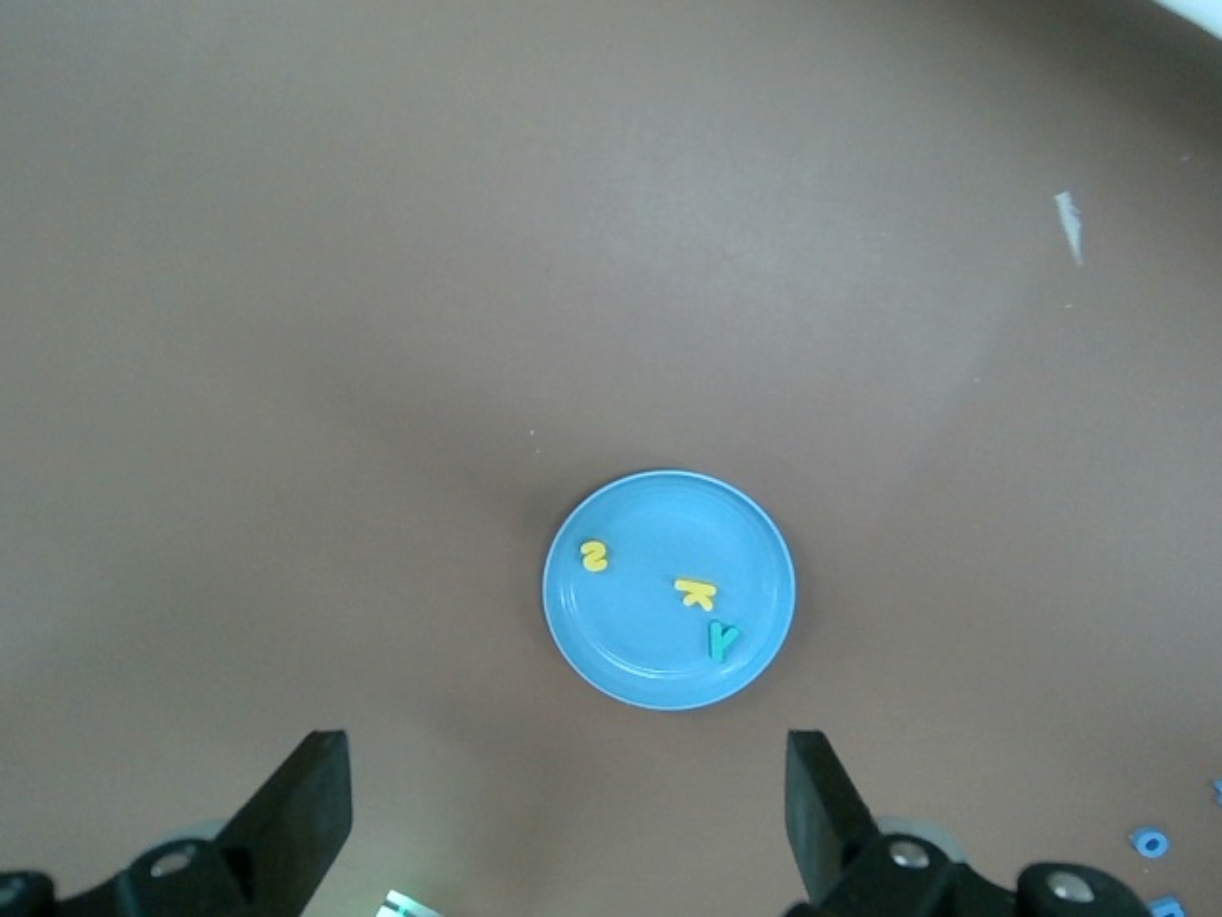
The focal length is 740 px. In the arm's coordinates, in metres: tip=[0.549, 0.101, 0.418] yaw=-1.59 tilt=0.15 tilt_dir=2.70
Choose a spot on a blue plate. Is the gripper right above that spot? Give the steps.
Blue plate: pixel (669, 505)
Where the gripper would land: (635, 425)
Offset right in the picture ≈ 0.026 m
Offset up in the picture ≈ -0.063 m
Picture right, in the arm's axes = (cos(yaw), sin(yaw)) = (cos(-1.59), sin(-1.59)) = (-0.019, -1.000)
Picture up, in the arm's axes = (-sin(yaw), cos(yaw)) = (1.000, -0.019)
Move = offset right × picture right + offset up × picture up = 0.026 × (-0.019, -1.000) + (-0.063) × (1.000, -0.019) = (-0.063, -0.025) m
Target = tip + move = (0.549, 0.101) + (-0.063, -0.025) = (0.486, 0.076) m
Distance to move = √((-0.063)² + (-0.025)²) = 0.068 m
Lined up (within 0.02 m)? 0.068 ≥ 0.02, so no
